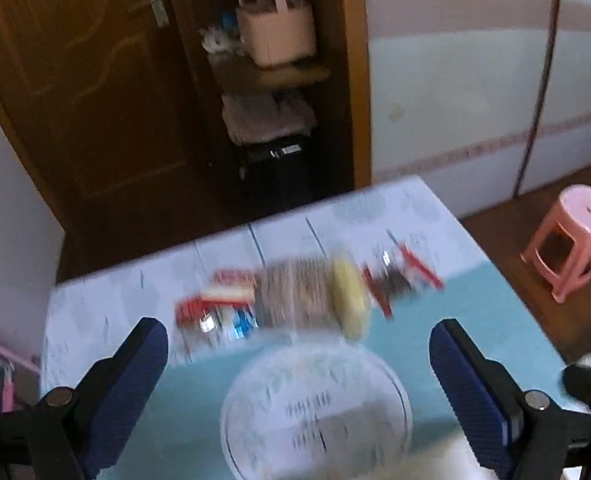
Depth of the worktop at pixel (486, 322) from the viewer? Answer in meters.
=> approximately 0.393 m
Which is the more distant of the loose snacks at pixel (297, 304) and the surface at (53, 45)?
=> the surface at (53, 45)
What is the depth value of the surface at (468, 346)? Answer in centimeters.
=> approximately 9.3 cm
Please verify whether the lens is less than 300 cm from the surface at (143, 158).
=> yes
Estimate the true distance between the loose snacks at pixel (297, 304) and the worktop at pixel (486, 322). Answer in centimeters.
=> approximately 23.3 cm
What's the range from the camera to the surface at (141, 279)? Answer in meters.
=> approximately 0.512 m
